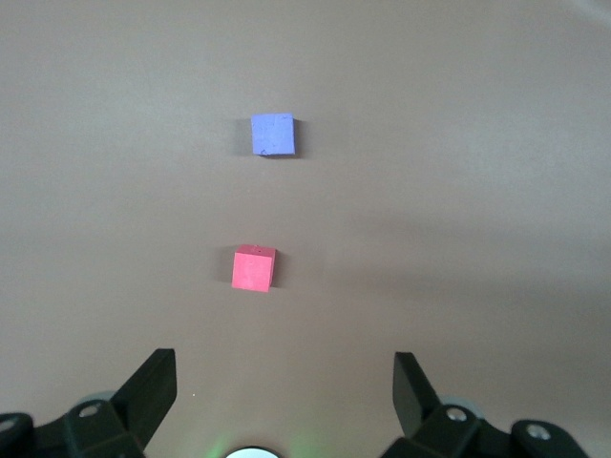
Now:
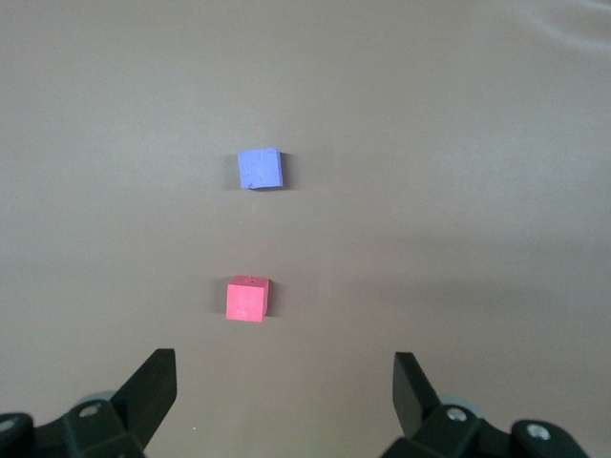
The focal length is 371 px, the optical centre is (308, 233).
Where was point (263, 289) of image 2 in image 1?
[271, 259]
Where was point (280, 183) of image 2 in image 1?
[292, 151]
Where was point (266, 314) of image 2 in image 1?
[272, 284]
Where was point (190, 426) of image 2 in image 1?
[190, 392]
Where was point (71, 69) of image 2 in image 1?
[73, 16]
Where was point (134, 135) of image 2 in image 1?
[140, 93]
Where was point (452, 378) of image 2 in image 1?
[453, 354]
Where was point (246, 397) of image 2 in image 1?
[248, 366]
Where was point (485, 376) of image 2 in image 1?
[485, 354]
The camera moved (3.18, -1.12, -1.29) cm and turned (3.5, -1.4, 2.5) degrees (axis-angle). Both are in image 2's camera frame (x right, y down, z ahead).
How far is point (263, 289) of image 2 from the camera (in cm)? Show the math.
Same point in image 1: (271, 259)
Lens distortion: small
Corrected for the turn = (271, 259) rotated by (-3.5, 1.4, -2.5) degrees = (282, 283)
Shift in x = 282 - 263 = 19 px
Pixels from centre = 282 - 308 = -26 px
Depth = (focal length × move right - pixels from centre × move ahead) / shift = (371 × 3.18 - (-26) × (-1.29)) / 19 = (1179.78 - 33.54) / 19 = 1146.24 / 19 = 60.3 cm
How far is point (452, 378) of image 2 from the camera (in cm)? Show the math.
Same point in image 1: (453, 354)
Lens distortion: small
Corrected for the turn = (453, 354) rotated by (-3.5, 1.4, -2.5) degrees = (473, 374)
Shift in x = 473 - 452 = 21 px
Pixels from centre = 473 - 308 = 165 px
Depth = (focal length × move right - pixels from centre × move ahead) / shift = (371 × 3.18 - 165 × (-1.29)) / 21 = (1179.78 - (-212.85)) / 21 = 1392.63 / 21 = 66.3 cm
